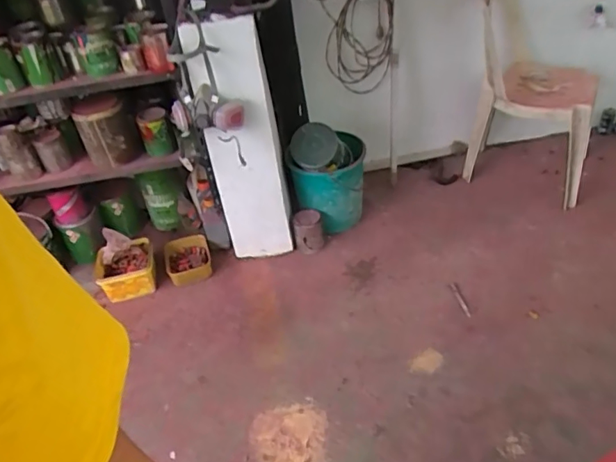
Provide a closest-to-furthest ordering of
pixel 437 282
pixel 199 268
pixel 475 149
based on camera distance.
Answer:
1. pixel 437 282
2. pixel 199 268
3. pixel 475 149

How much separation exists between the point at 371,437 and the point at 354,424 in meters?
0.057

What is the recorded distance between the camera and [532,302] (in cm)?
163.8

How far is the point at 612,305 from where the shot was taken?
160.0 cm

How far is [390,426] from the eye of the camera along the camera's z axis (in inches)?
55.65

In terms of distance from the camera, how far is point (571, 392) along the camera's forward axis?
1438 mm

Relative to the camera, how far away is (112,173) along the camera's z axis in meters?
1.930

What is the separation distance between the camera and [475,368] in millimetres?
1516

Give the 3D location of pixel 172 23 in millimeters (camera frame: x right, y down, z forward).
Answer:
(-445, -679, 1726)

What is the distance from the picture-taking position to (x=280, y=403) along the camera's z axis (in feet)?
4.954

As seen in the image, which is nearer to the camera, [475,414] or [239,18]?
[475,414]

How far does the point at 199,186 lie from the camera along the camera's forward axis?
2.137 meters

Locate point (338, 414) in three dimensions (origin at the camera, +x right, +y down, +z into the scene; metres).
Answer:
(0.086, 0.509, 1.464)

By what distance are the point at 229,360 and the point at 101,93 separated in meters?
1.023

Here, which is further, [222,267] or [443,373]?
[222,267]

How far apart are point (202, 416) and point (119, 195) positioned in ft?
3.901

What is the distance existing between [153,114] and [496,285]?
4.410 feet

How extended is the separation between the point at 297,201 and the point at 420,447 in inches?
41.36

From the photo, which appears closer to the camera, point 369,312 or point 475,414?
point 475,414

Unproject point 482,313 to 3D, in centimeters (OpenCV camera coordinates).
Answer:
(54.9, 25.9, 165.8)

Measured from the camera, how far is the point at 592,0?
1.912 metres

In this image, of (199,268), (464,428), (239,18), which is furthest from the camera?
(199,268)

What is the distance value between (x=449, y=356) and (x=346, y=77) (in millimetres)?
1307
